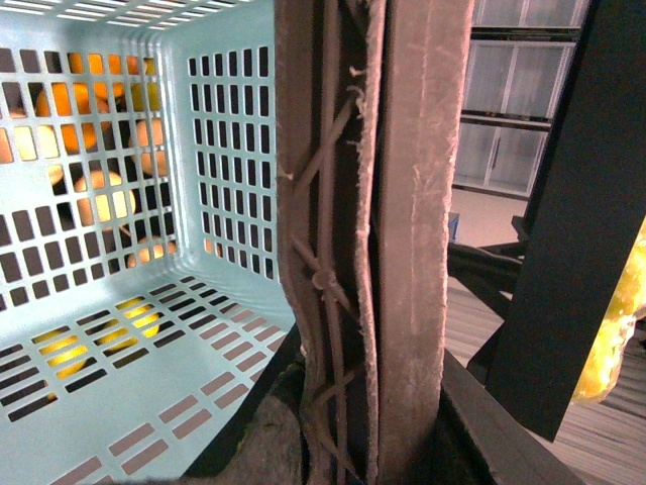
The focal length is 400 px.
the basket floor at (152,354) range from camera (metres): 0.301
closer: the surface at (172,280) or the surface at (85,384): surface at (85,384)
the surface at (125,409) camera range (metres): 0.258
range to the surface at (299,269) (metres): 0.075
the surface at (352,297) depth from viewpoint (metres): 0.073
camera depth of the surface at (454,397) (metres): 0.072
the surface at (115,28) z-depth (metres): 0.296
